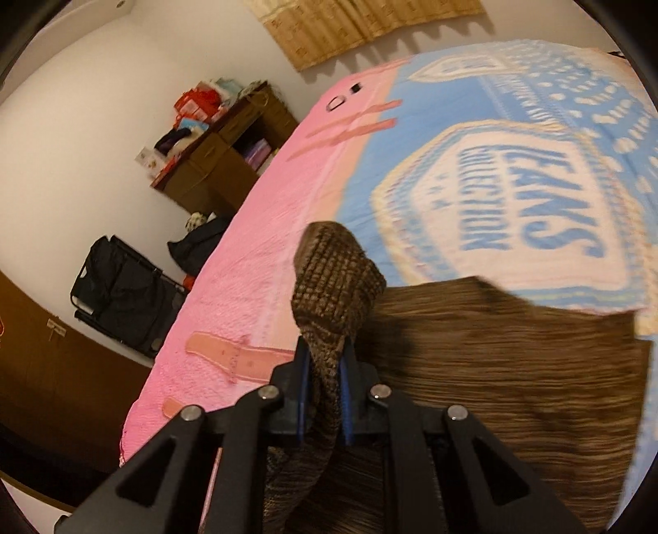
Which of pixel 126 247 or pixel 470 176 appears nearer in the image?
pixel 470 176

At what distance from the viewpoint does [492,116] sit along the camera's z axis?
0.25m

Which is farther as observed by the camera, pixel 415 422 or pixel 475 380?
pixel 475 380

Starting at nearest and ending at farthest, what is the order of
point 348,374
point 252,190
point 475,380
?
point 348,374, point 475,380, point 252,190

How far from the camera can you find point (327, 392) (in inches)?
3.95

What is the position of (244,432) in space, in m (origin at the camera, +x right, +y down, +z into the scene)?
(-0.021, 0.042, 0.058)

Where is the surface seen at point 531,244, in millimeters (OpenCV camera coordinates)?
(179, -31, 155)

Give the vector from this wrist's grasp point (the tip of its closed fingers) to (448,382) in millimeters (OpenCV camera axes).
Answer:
(86, 34, 17)

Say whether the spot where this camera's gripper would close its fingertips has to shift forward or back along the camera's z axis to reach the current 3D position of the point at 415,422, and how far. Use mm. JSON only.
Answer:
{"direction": "back", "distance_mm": 69}

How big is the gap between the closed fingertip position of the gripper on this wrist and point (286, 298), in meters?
0.16

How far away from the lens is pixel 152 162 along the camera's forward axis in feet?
4.29

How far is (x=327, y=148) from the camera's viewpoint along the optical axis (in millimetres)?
443

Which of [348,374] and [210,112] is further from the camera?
[210,112]

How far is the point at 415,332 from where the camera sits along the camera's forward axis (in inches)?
7.06

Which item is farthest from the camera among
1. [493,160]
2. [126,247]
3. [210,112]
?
[210,112]

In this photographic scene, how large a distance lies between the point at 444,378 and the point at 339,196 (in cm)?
26.1

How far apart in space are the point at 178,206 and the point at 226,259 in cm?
167.8

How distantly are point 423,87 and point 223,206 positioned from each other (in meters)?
1.44

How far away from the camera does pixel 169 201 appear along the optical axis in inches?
63.51

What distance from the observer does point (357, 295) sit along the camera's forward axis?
11.5 centimetres

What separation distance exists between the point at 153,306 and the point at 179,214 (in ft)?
2.49

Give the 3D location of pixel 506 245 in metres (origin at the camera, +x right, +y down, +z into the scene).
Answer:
(0.159, -0.030, 0.170)

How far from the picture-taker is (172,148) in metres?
1.29

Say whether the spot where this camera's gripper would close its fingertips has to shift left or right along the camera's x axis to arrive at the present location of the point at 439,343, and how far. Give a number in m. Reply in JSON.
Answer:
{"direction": "right", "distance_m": 0.086}

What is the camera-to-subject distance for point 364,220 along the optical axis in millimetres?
277

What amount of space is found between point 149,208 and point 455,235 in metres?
1.95

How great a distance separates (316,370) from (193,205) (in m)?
1.87
